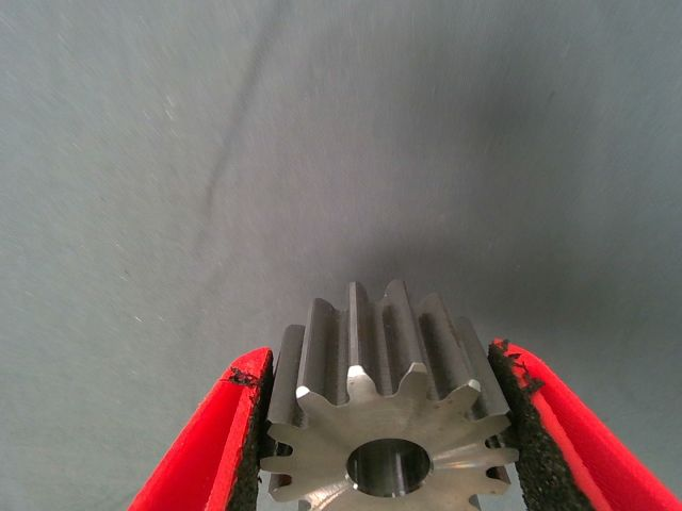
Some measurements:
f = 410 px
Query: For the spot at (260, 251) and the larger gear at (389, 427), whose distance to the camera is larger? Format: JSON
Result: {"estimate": "spot at (260, 251)"}
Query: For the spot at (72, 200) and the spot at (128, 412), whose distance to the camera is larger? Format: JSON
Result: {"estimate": "spot at (128, 412)"}
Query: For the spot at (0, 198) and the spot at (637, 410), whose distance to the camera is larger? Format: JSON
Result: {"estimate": "spot at (637, 410)"}
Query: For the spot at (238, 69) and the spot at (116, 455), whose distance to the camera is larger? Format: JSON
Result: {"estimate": "spot at (116, 455)"}
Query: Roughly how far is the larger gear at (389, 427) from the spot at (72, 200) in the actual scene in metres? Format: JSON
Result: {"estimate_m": 0.134}
